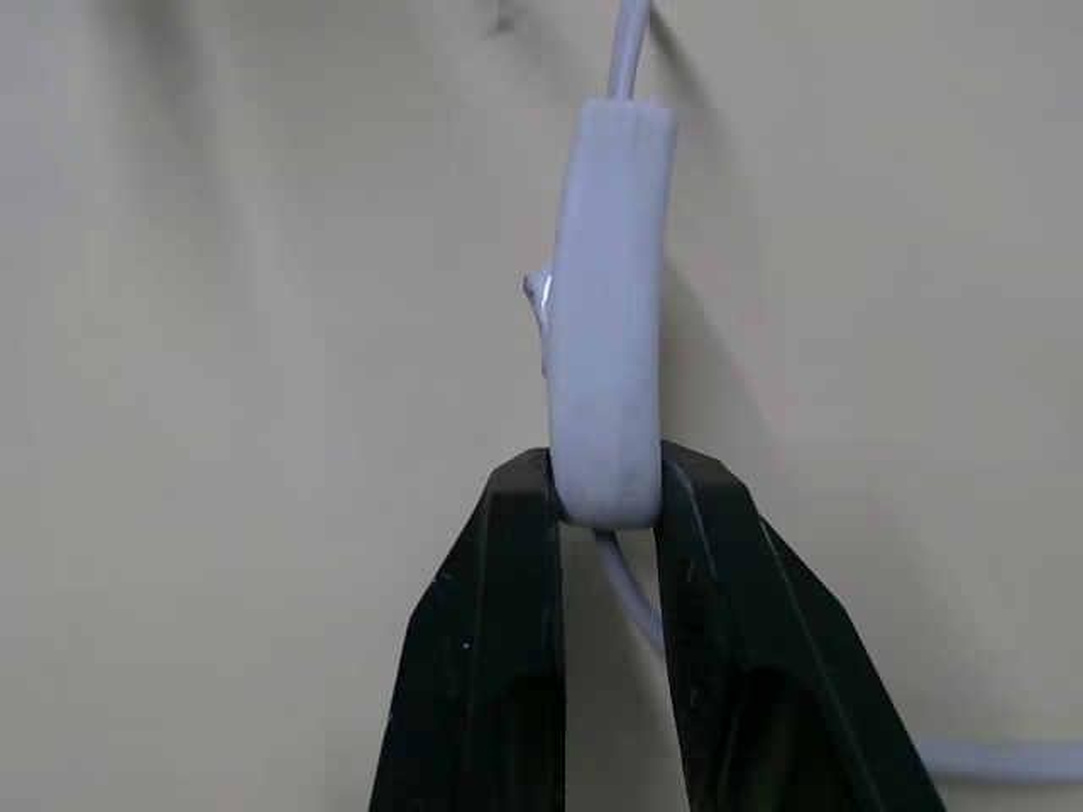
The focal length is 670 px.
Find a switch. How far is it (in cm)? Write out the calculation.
Location: (606, 303)
Edges: (588, 524), (604, 100)
Apparent size = √((604 - 588)² + (524 - 100)²) = 424 px
Real size ≈ 5.6 cm
Distance = focal length · real size / apparent size = 670 · 5.6 / 424 = 8.8 cm
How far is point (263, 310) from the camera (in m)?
0.141
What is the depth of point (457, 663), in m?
0.062
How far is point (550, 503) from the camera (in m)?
0.076
